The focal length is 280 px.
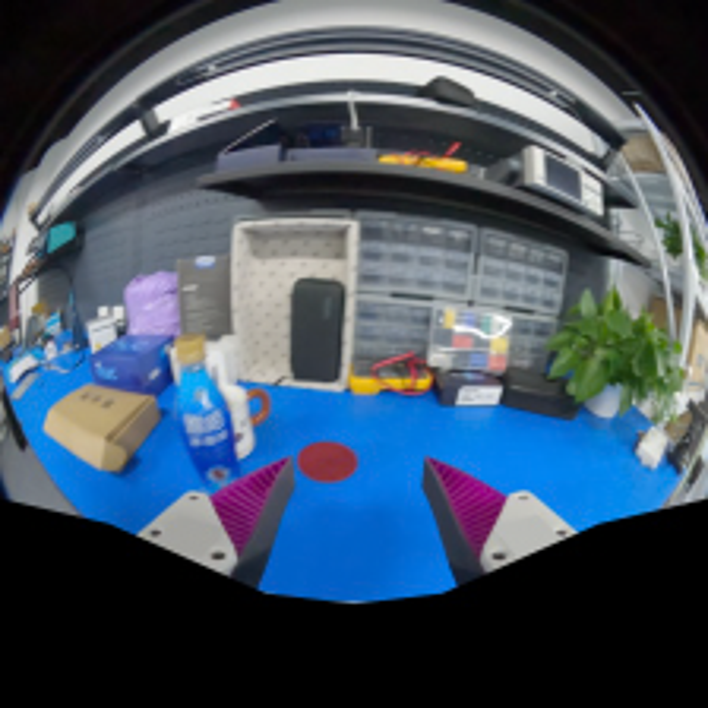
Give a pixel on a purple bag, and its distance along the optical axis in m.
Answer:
(150, 308), 0.556 m

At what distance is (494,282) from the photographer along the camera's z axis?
0.583 meters

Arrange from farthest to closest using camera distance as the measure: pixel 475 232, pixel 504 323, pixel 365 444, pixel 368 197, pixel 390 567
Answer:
pixel 368 197 > pixel 504 323 > pixel 475 232 > pixel 365 444 > pixel 390 567

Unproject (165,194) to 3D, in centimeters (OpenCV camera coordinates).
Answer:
(-67.8, -56.5, 67.5)

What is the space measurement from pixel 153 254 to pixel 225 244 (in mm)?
340

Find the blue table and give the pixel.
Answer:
(444, 428)

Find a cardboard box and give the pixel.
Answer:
(102, 428)

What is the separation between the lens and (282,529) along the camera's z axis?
10.41 inches

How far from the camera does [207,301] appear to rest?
575 mm

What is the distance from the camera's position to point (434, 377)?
23.22 inches

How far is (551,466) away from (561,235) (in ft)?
2.271

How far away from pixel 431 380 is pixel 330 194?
56.7 cm

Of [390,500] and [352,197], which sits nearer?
[390,500]

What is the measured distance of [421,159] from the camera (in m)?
0.429

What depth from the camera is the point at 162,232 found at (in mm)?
729

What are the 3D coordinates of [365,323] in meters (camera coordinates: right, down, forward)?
(0.022, -0.067, 0.643)

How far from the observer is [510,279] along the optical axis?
578 mm

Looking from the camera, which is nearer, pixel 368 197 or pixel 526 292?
pixel 526 292

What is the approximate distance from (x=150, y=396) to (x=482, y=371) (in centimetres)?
69.7

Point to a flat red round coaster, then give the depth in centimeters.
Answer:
[330,463], 38.3 centimeters

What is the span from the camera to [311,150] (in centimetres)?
47.0

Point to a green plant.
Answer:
(611, 349)

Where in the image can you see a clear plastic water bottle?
(207, 421)
